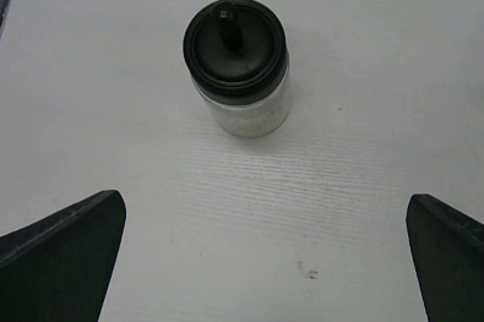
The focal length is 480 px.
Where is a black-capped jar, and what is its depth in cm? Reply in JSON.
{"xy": [237, 60], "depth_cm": 27.6}
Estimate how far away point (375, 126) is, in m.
0.377
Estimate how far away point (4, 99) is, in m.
0.393
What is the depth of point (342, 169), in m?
0.371
